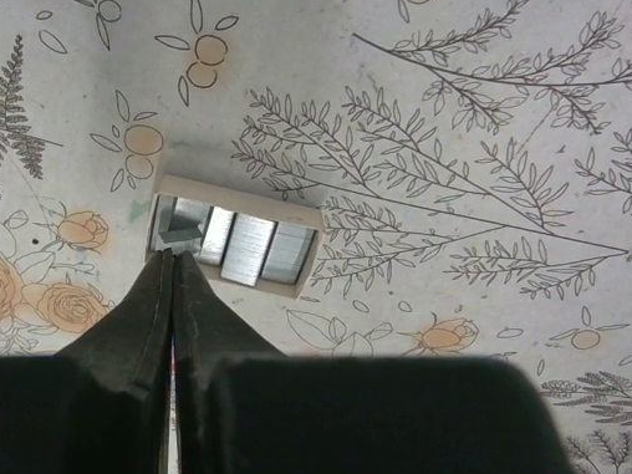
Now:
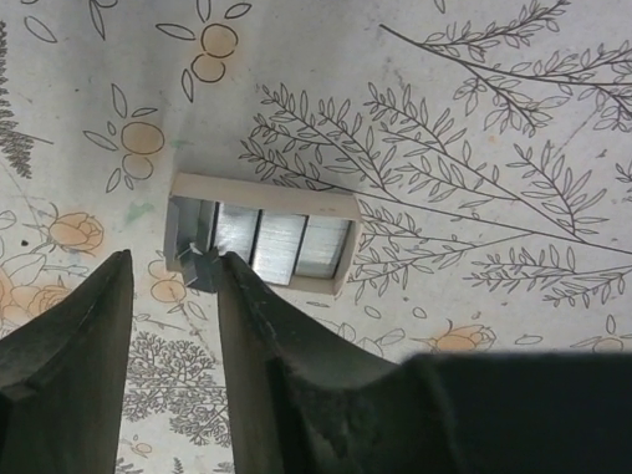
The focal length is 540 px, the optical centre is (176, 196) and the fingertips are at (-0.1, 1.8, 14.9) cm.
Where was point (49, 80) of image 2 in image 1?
[60, 87]
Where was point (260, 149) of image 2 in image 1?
[250, 149]
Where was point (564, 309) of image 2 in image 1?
[540, 301]
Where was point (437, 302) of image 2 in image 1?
[421, 296]
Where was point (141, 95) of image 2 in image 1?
[142, 100]
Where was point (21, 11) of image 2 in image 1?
[36, 26]
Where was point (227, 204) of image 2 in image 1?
[208, 206]
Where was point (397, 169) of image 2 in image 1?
[375, 166]
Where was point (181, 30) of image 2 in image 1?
[176, 41]
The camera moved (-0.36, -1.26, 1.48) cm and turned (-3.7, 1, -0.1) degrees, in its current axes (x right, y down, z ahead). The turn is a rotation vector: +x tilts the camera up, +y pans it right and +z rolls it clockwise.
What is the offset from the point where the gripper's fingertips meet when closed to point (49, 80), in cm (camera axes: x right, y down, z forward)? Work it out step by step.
In image 1: (60, 87)
Lens distortion: small
Corrected for the turn = (60, 87) rotated by (3.7, -1, 0.1) degrees = (48, 49)
Parallax in y = 49 - 80 = -31 px
Pixels from centre = 49 - 196 = -147 px
Depth = (focal length * move down - pixels from centre * move ahead) / parallax = (540 * (-1.26) - (-147) * 1.48) / (-31) = (-680.4 - (-217.56)) / (-31) = -462.84 / (-31) = 14.9 cm
Right of the camera = (x - centre x) * depth / focal length = (49 - 176) * 14.9 / 540 = -3.5 cm
Down from the camera = (y - centre y) * depth / focal length = (80 - 196) * 14.9 / 540 = -3.2 cm
Offset = (right, down, depth) - fingertips = (-3.5, -3.2, 14.9) - (-0.1, 1.8, 14.9) = (-3.4, -5.0, 0.0) cm
Would the fingertips close on that exact spot? no
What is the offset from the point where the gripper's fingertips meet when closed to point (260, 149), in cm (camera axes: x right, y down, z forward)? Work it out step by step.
In image 1: (250, 149)
Lens distortion: small
Corrected for the turn = (250, 149) rotated by (3.7, -1, 0.1) degrees = (241, 114)
Parallax in y = 114 - 149 = -35 px
Pixels from centre = 114 - 196 = -82 px
Depth = (focal length * move down - pixels from centre * move ahead) / parallax = (540 * (-1.26) - (-82) * 1.48) / (-35) = (-680.4 - (-121.36)) / (-35) = -559.04 / (-35) = 16.0 cm
Right of the camera = (x - centre x) * depth / focal length = (260 - 176) * 16.0 / 540 = 2.5 cm
Down from the camera = (y - centre y) * depth / focal length = (149 - 196) * 16.0 / 540 = -1.4 cm
Offset = (right, down, depth) - fingertips = (2.5, -1.4, 16.0) - (-0.1, 1.8, 14.9) = (2.6, -3.2, 1.1) cm
Would the fingertips close on that exact spot? no
